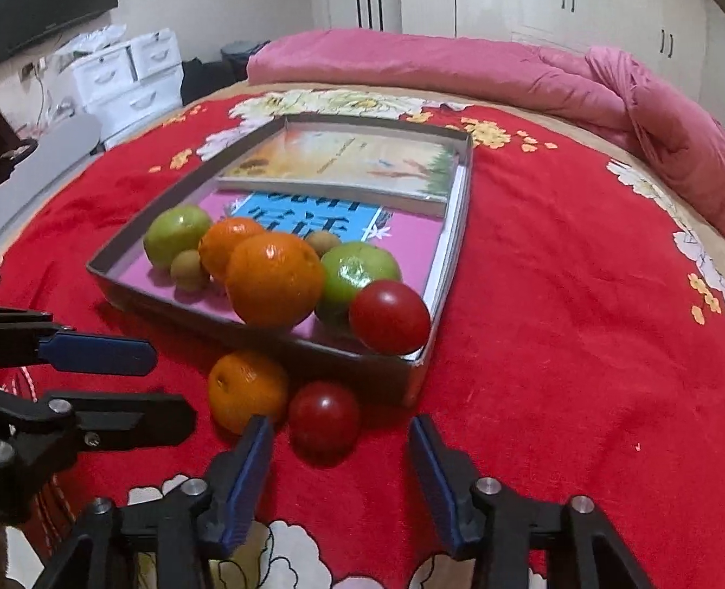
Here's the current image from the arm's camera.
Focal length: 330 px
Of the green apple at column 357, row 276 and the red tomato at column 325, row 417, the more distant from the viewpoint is the green apple.
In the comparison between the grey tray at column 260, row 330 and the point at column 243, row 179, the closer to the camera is the grey tray at column 260, row 330.
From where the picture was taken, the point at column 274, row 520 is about 108 millimeters away.
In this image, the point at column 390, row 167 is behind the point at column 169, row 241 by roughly 102 millimeters.
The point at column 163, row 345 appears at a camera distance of 167 millimeters.
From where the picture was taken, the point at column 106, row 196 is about 307 millimeters away.
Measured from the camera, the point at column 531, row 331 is 167 millimeters away.
